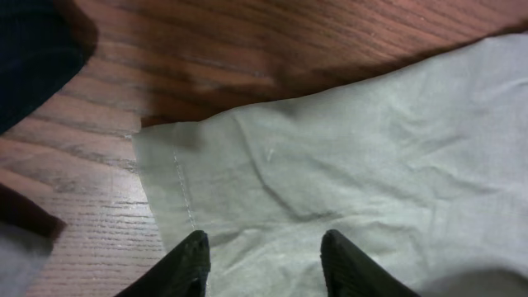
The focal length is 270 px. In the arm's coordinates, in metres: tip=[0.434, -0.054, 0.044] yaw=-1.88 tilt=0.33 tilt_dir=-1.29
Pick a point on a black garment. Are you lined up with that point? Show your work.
Black garment: at (41, 54)
Where the gripper would land: (238, 185)
Error right in the picture ~ -0.072 m
Error up in the picture ~ 0.064 m
Picture right, in the arm's axes = (cos(yaw), sin(yaw)) = (cos(-1.88), sin(-1.88)) = (-0.304, -0.953)
Picture up, in the arm's axes = (-sin(yaw), cos(yaw)) = (0.953, -0.304)
Move = error right * picture right + error up * picture up = -0.072 * (-0.304, -0.953) + 0.064 * (0.953, -0.304) = (0.083, 0.049) m
New position = tip + move = (0.434, -0.054) + (0.083, 0.049) = (0.517, -0.005) m
Length of the move = sqrt(0.083**2 + 0.049**2) = 0.096 m
Lined up (within 0.02 m)? 0.096 >= 0.02, so no
